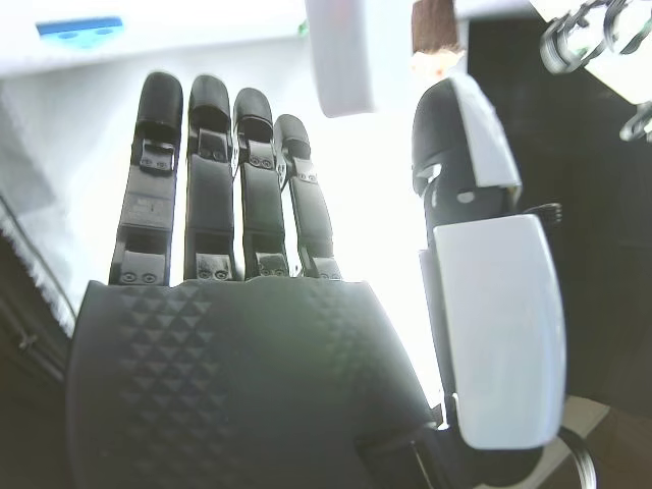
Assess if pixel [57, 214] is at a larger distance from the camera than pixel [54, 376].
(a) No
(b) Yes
(a) No

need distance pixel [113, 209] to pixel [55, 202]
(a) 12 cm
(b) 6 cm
(b) 6 cm

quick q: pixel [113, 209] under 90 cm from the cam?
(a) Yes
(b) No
(a) Yes

